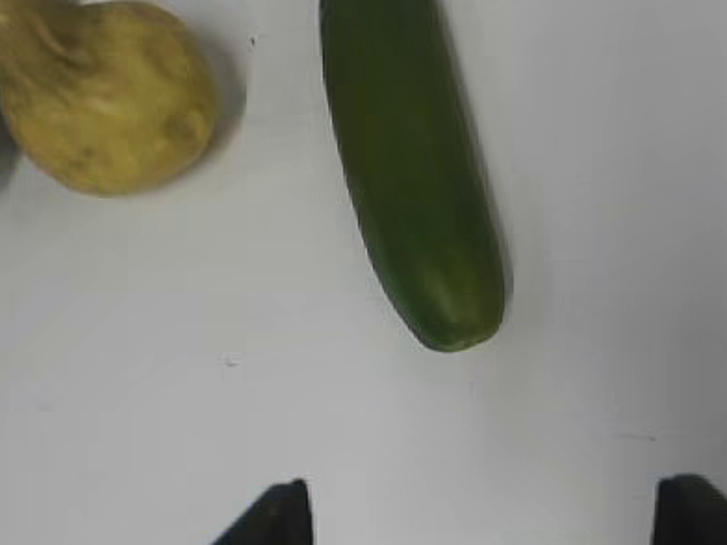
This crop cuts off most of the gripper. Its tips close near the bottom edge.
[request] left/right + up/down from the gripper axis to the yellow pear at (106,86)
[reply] left 4.8 inches, up 1.0 inches
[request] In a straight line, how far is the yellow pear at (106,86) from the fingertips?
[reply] 10.2 inches
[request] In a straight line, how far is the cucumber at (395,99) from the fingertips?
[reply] 9.5 inches
